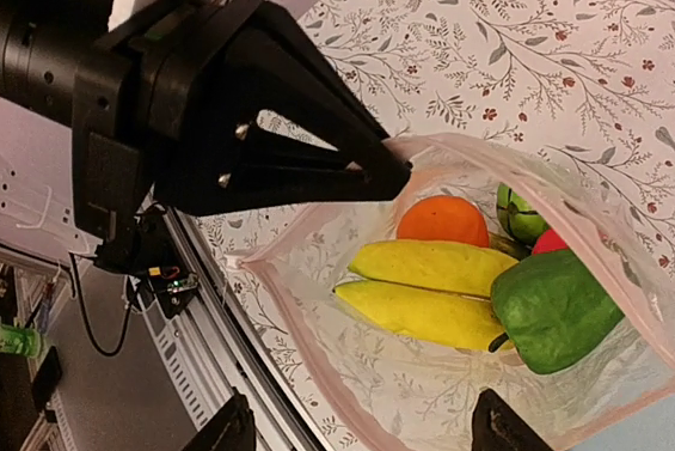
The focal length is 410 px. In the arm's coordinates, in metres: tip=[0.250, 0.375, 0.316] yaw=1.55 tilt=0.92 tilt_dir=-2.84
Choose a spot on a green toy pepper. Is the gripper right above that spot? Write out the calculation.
Green toy pepper: pixel (552, 306)
Where the gripper would land: (486, 375)
Error right in the image ~ 0.058 m
Error up in the image ~ 0.037 m
Image right, in the arm's axes = (cos(yaw), sin(yaw)) = (cos(1.55), sin(1.55)) = (0.021, 1.000)
Image up, in the arm's axes = (-sin(yaw), cos(yaw)) = (-1.000, 0.021)
Move = error right * image right + error up * image up = 0.058 * (0.021, 1.000) + 0.037 * (-1.000, 0.021) = (-0.036, 0.059) m
Target = tip + move = (0.250, 0.375) + (-0.036, 0.059) = (0.214, 0.434) m
Length of the move = sqrt((-0.036)**2 + 0.059**2) = 0.069 m
Lined up (within 0.02 m)? 0.069 >= 0.02, so no
